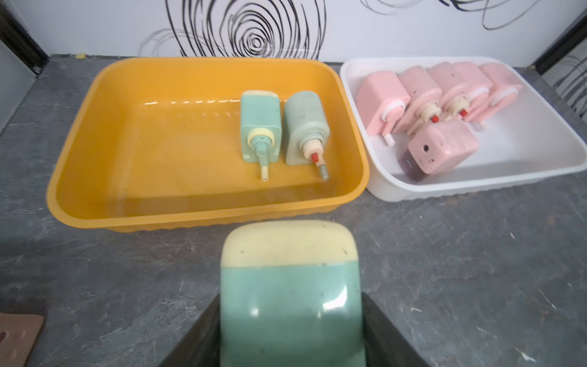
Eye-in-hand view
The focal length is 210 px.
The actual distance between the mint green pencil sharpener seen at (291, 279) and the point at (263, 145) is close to 21 centimetres.
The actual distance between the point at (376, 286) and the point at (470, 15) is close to 59 centimetres.
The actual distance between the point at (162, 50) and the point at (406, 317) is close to 63 centimetres.
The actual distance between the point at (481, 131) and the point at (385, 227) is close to 30 centimetres.
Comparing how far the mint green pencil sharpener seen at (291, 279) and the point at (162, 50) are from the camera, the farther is the point at (162, 50).
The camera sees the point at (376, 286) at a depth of 26 centimetres.
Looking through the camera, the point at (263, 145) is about 26 centimetres away.
